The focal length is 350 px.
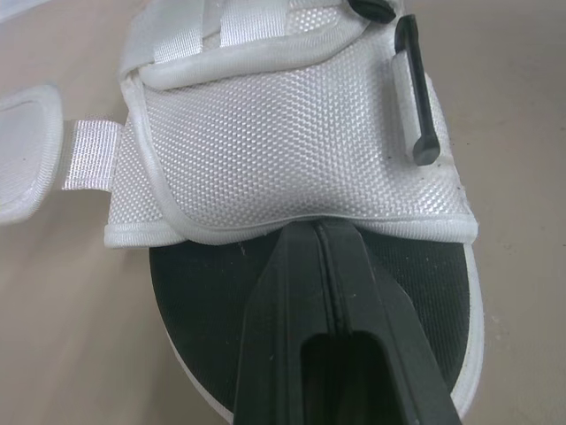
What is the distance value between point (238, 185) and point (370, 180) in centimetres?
3.5

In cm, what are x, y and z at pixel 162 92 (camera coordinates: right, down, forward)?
(-4.1, -4.0, 11.3)

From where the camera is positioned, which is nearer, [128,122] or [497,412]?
[497,412]

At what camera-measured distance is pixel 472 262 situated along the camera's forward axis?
91mm

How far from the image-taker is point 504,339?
0.082m

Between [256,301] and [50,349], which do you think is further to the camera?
[50,349]

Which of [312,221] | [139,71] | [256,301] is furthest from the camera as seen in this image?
[139,71]

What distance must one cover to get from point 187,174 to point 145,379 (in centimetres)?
5.9

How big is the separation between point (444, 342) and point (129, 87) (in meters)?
0.124

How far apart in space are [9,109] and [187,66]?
2.77 inches

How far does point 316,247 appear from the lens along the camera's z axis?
7.2 centimetres

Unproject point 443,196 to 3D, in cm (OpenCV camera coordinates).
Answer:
(4.0, -0.4, 8.8)

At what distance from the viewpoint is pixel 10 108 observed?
4.78 inches

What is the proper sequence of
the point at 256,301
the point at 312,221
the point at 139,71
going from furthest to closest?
the point at 139,71 > the point at 312,221 > the point at 256,301

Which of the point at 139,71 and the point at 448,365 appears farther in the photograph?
the point at 139,71

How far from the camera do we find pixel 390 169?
89 millimetres

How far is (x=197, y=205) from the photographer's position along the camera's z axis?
98 mm

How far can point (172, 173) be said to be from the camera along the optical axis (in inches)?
4.06

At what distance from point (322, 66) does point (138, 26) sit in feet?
0.245

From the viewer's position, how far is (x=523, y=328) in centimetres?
8.2

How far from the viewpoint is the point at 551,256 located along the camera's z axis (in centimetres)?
9.0

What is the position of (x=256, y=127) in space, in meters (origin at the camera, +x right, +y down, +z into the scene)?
(-0.008, -0.024, 0.096)
